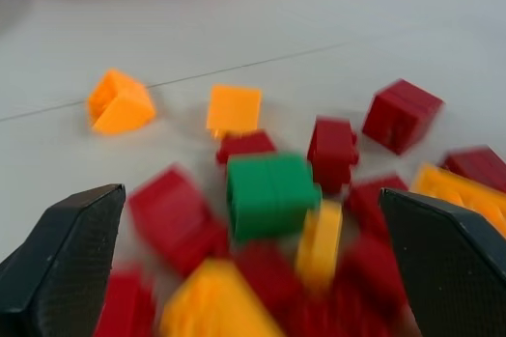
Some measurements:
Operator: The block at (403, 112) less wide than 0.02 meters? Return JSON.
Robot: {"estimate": false}
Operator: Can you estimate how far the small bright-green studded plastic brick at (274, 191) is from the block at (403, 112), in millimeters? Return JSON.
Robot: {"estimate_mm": 101}
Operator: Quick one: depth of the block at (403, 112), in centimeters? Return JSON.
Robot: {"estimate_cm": 22.4}
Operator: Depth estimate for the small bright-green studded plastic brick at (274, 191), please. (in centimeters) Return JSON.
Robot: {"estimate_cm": 18.3}
